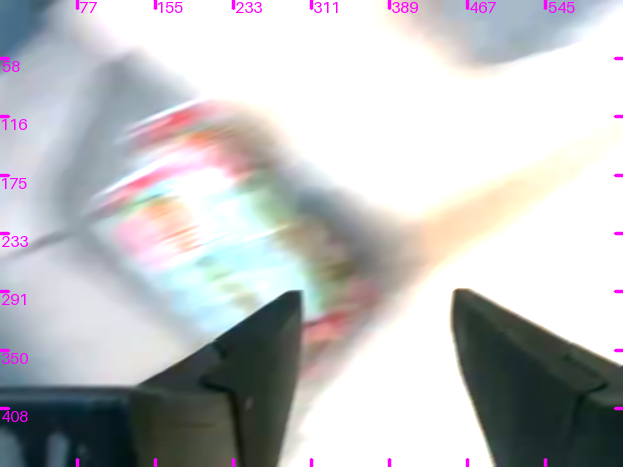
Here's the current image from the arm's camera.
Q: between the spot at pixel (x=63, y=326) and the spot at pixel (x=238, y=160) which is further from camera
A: the spot at pixel (x=63, y=326)
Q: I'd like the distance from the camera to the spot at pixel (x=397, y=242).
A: 8.3 inches
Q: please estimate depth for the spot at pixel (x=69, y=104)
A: 9.0 inches
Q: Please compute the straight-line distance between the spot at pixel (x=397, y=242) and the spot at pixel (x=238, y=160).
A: 3.6 inches
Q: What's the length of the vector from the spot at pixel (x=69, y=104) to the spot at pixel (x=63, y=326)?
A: 4.9 inches
